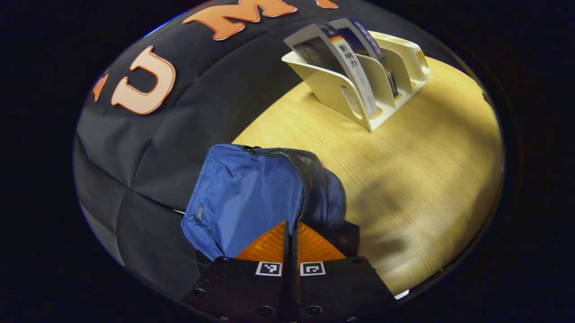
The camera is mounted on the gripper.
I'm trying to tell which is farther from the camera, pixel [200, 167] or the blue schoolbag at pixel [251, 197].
Pixel [200, 167]
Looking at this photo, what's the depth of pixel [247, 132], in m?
About 0.592 m
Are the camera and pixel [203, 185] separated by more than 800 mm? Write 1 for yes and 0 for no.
0
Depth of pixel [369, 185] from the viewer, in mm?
About 195 mm
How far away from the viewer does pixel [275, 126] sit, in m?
About 0.478 m
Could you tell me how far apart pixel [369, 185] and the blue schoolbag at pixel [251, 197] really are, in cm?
About 20.2 cm
